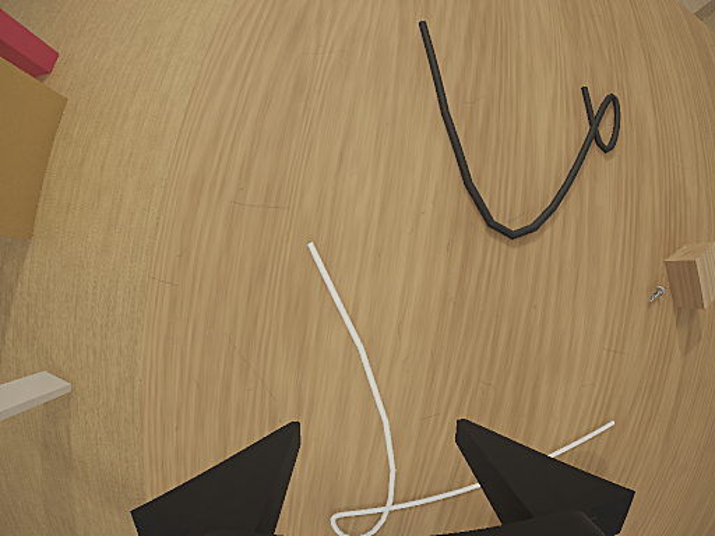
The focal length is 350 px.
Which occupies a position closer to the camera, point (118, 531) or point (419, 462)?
point (419, 462)

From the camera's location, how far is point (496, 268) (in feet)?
0.793

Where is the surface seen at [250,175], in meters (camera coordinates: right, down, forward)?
(-0.078, -0.068, 0.240)

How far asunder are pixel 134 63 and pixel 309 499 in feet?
5.505

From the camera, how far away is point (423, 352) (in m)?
0.240

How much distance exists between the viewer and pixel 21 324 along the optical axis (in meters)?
1.089

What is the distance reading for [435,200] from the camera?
24.2 cm

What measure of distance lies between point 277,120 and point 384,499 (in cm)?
30.8

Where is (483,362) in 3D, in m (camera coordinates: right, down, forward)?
(0.094, 0.070, 0.241)

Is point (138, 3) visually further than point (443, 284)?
Yes

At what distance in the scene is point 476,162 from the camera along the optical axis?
24.3cm

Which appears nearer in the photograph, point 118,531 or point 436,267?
point 436,267

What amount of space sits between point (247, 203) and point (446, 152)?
0.150 m

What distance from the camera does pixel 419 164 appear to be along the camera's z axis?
242mm

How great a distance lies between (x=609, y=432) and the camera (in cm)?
24.2

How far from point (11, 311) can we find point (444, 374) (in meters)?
1.947

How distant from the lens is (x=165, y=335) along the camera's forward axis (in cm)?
23.7
